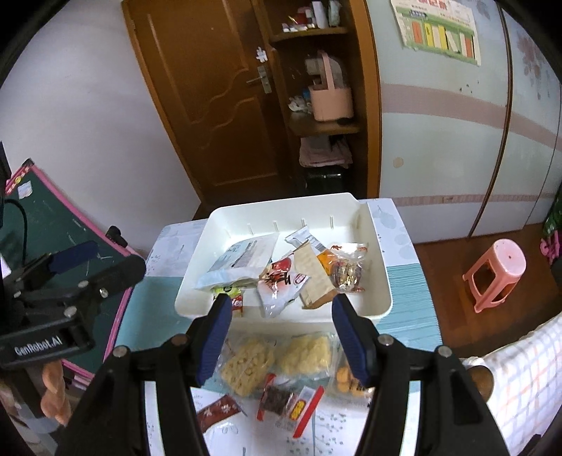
The distance from the camera to the white tray @ [383, 270] comes out to 0.269 metres.
The distance between the lens and the pale blue packet @ [242, 260] is 0.362 metres.
The direct distance between the dark brown sachet @ [218, 410] and the white tray @ [383, 270] works out to 0.323 metres.
Of the spot at [272, 170] and the spot at [353, 380], the one sitting further away is the spot at [272, 170].
From the camera's viewpoint, the farther of the red-edged packet @ [288, 403] and the spot at [328, 175] is the spot at [328, 175].
Measured from the camera, the closer of the spot at [274, 111] and the dark brown sachet @ [218, 410] is the dark brown sachet @ [218, 410].
From the lens, the spot at [290, 357] is about 0.268 metres away.
